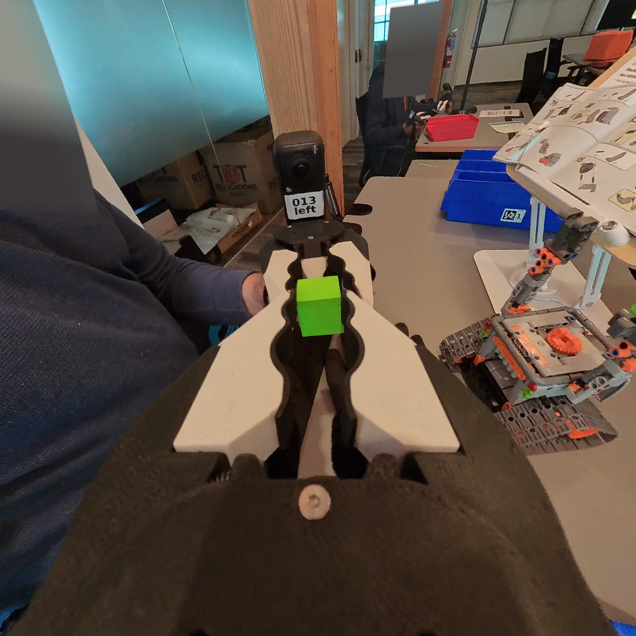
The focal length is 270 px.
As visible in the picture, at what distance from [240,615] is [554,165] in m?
0.55

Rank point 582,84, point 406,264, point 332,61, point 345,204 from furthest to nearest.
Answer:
point 582,84, point 345,204, point 332,61, point 406,264

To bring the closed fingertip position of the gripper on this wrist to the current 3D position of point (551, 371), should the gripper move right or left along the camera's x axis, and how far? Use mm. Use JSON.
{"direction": "right", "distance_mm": 221}

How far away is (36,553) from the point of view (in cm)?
22.8

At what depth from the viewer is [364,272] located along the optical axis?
0.21 m

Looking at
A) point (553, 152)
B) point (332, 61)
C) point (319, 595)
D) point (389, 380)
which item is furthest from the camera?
point (332, 61)

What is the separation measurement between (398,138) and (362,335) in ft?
8.10

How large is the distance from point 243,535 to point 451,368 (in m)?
0.39

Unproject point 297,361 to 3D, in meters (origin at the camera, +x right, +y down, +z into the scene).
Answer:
(-0.031, 0.065, 0.404)

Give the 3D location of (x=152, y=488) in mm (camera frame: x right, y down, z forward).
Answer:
(-34, 35, 55)

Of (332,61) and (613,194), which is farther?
(332,61)

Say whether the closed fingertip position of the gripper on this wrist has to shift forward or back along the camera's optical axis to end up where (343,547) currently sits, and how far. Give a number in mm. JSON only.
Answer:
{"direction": "back", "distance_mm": 108}

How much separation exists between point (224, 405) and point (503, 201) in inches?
28.44

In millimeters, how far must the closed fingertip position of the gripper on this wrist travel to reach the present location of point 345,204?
3333

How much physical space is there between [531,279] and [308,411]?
301mm

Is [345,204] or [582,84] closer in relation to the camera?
[345,204]

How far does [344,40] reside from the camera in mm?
3903

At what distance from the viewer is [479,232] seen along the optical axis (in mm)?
623

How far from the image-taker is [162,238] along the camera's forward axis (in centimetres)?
269.5

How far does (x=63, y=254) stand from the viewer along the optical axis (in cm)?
26.2

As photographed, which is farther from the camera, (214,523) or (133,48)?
(133,48)

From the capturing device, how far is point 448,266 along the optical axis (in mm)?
552

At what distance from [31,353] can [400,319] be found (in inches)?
17.73

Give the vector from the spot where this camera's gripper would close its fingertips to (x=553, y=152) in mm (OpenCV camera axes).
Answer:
(338, -223, 232)

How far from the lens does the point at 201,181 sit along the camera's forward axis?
3068mm

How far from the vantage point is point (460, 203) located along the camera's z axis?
62.2 centimetres

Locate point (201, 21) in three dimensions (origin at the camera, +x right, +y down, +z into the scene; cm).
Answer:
(-79.9, -203.0, 182.6)
